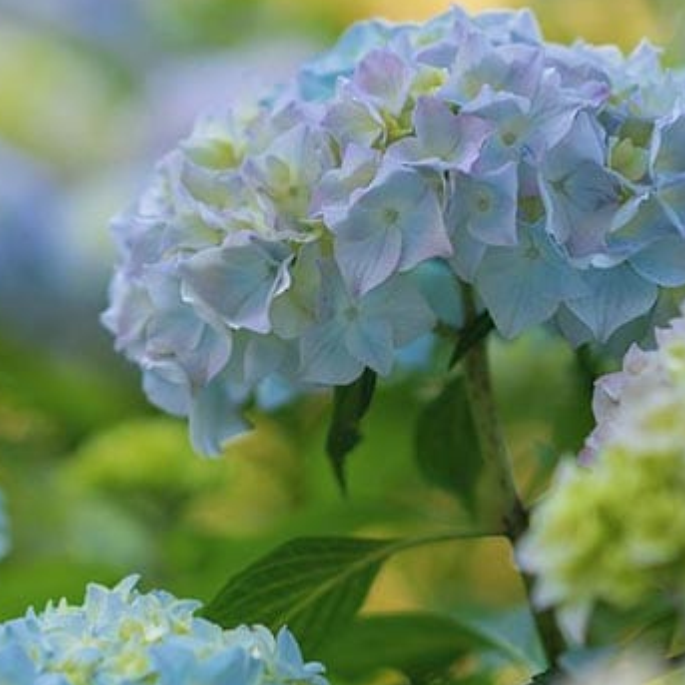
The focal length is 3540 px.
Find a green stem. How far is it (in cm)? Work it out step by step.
Location: (502, 474)
Edges: (470, 330), (554, 666)
Apparent size = √((554 - 470)² + (666 - 330)²) = 346 px
Physical size ≈ 10.6 cm
Distance = focal length · physical size / apparent size = 3540 · 10.6 / 346 = 108.5 cm
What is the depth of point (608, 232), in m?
1.02
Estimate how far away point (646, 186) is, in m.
1.03
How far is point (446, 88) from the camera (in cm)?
102.3
